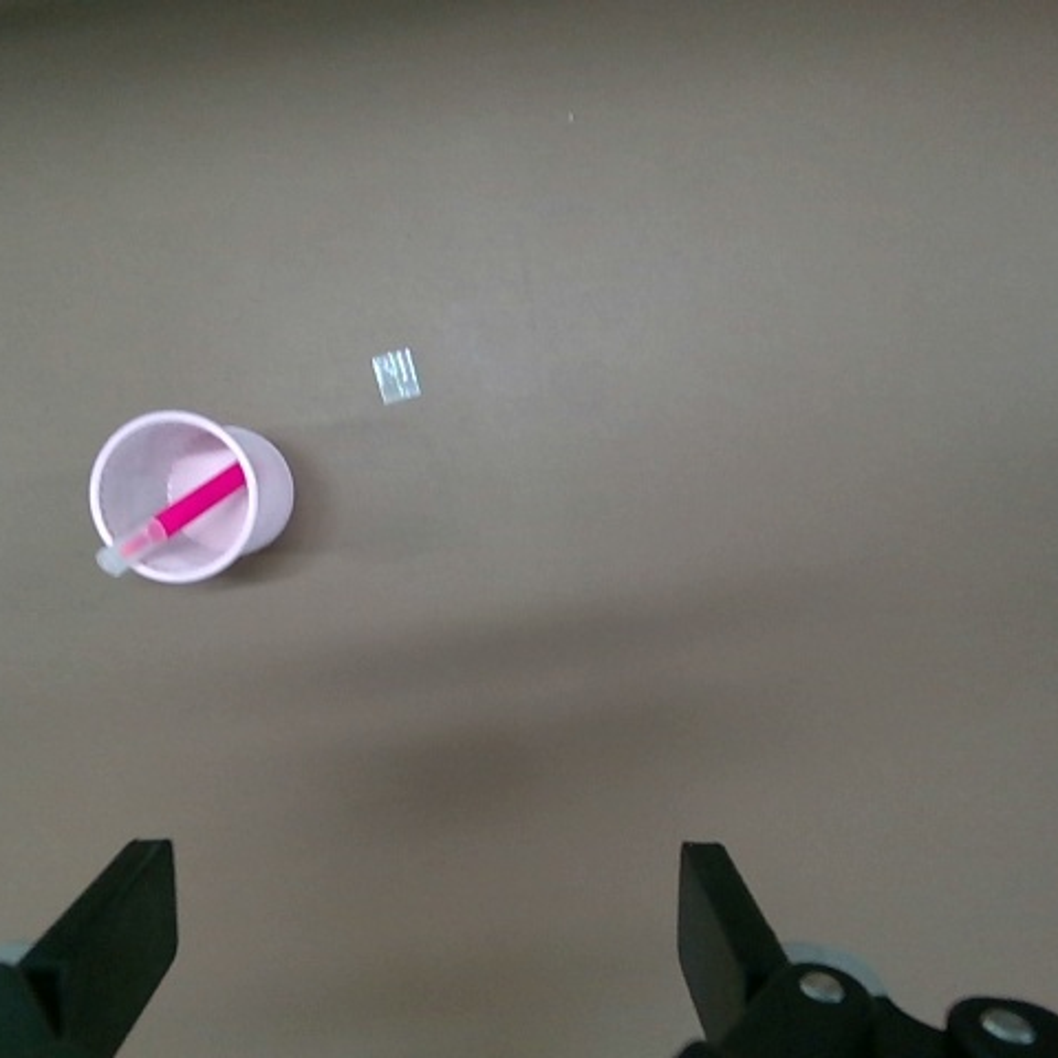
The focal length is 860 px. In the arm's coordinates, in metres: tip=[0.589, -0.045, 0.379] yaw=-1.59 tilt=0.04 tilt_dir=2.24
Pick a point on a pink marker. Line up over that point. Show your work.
Pink marker: at (128, 549)
Spot straight below the gripper: (488, 568)
Error right in the picture: about -0.186 m
Error up in the picture: about 0.026 m
Picture right, in the arm's axes = (cos(yaw), sin(yaw)) = (cos(-1.59), sin(-1.59)) = (-0.019, -1.000)
Picture up, in the arm's axes = (-sin(yaw), cos(yaw)) = (1.000, -0.019)
Move = error right * picture right + error up * picture up = -0.186 * (-0.019, -1.000) + 0.026 * (1.000, -0.019) = (0.030, 0.186) m
Target = tip + move = (0.589, -0.045) + (0.030, 0.186) = (0.619, 0.141) m
Distance to move = sqrt(0.030^2 + 0.186^2) = 0.188 m
Lined up already (within 0.02 m)? 0.188 >= 0.02, so no
